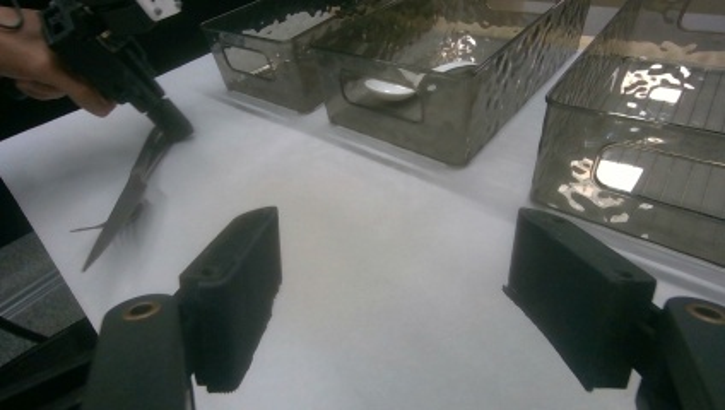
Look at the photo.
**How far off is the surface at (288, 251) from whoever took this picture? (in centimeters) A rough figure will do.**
roughly 25 centimeters

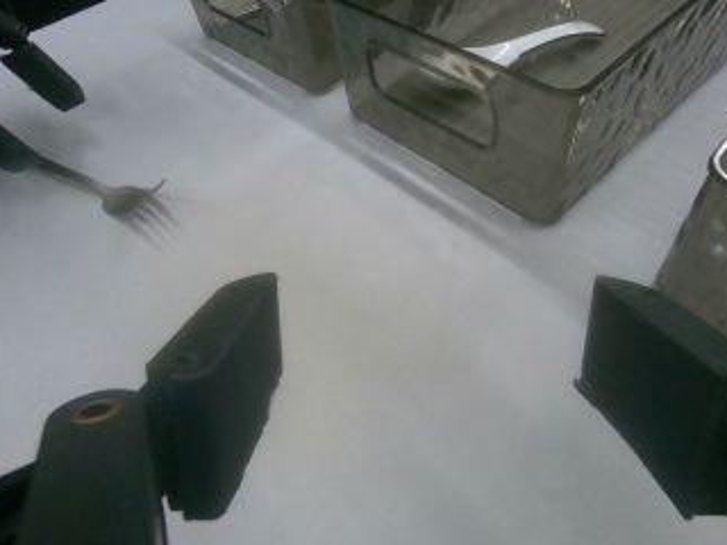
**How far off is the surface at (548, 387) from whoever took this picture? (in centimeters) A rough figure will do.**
roughly 19 centimeters

